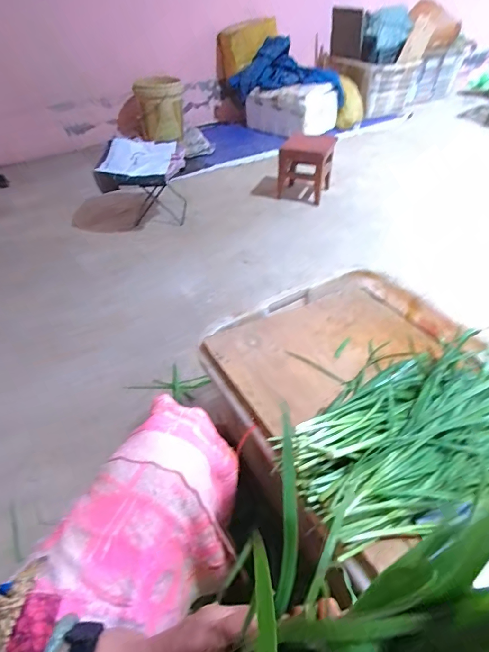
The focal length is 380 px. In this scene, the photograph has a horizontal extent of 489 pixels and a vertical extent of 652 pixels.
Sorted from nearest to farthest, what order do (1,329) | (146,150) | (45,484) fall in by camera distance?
(45,484), (1,329), (146,150)

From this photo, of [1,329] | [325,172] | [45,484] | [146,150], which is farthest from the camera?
[325,172]

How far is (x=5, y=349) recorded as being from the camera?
4.363ft

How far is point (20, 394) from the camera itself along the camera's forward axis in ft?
3.716

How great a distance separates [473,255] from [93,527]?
2524 mm

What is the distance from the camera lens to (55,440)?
992 mm

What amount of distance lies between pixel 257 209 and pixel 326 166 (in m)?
0.422

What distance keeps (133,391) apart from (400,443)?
31.58 inches

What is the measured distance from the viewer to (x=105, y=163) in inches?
63.03

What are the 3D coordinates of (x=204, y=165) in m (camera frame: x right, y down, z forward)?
(-0.255, -1.034, 2.430)

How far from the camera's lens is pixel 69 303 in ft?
4.766

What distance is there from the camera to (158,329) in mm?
1308

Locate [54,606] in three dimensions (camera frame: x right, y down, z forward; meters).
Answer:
(-0.169, 0.249, 0.335)

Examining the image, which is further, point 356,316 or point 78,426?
point 78,426

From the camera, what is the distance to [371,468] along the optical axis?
1.485ft

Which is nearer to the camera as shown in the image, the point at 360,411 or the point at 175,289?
the point at 360,411

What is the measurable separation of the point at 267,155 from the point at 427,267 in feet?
3.908

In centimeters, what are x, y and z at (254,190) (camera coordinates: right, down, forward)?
(5.4, -74.7, 207.9)

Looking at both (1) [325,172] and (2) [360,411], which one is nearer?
(2) [360,411]

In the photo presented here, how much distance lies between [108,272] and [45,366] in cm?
46.7

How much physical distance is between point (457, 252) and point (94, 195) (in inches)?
81.36

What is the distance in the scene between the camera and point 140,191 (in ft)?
6.232

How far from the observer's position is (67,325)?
1.394 meters
